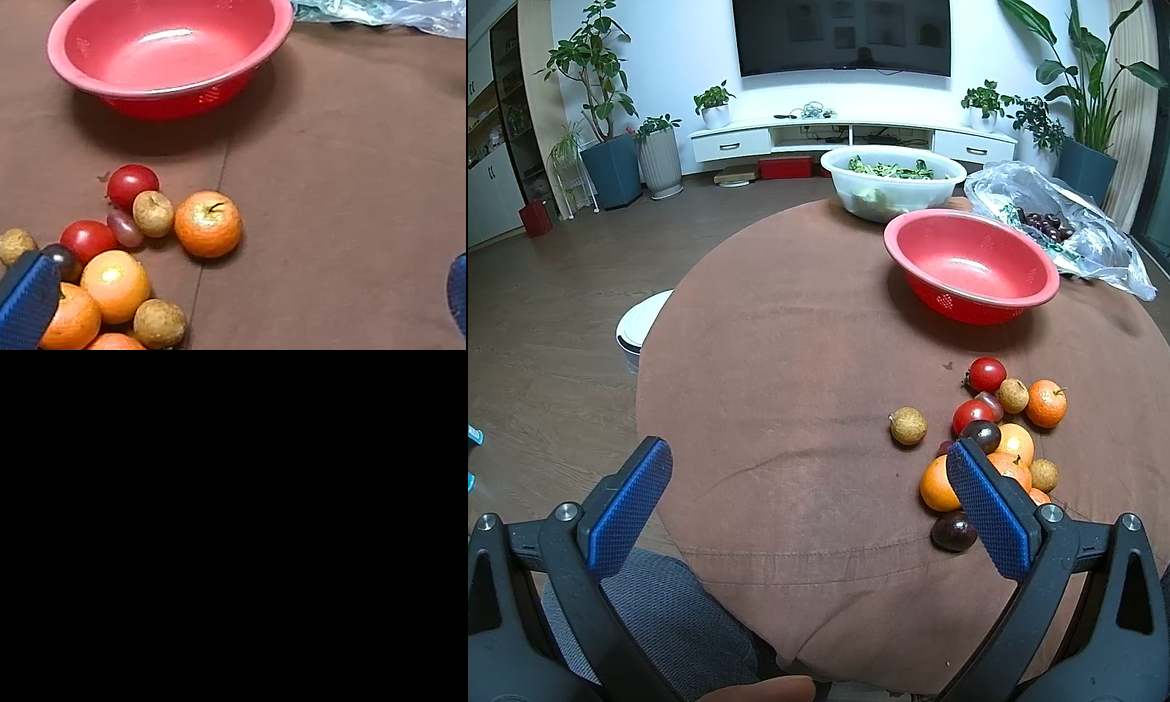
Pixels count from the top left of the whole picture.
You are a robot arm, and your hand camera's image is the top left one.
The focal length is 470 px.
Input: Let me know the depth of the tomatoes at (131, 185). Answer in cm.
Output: I'd estimate 27.7 centimeters.
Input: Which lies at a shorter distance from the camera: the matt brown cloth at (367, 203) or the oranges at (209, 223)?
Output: That's the oranges.
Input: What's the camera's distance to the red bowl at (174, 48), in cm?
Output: It's 42.2 centimeters away.
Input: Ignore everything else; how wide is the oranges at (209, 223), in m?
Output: It measures about 0.039 meters.
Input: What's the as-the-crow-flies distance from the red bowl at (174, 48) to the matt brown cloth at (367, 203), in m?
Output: approx 0.227 meters
